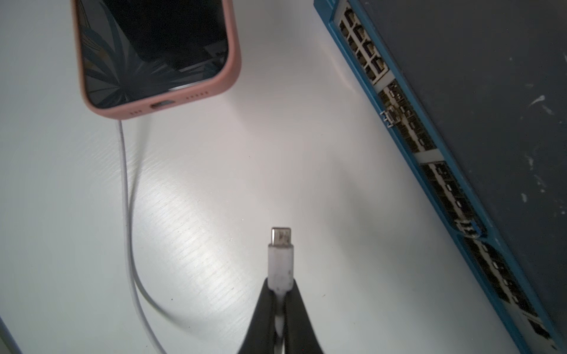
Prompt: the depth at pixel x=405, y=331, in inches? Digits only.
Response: 6.9

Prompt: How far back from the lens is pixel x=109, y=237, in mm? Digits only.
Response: 180

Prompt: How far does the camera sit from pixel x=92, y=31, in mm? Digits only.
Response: 106

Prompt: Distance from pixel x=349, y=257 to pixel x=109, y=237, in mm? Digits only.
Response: 217

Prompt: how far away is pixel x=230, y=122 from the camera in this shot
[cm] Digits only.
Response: 18.4

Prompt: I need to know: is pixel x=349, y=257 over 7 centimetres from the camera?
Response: Yes.

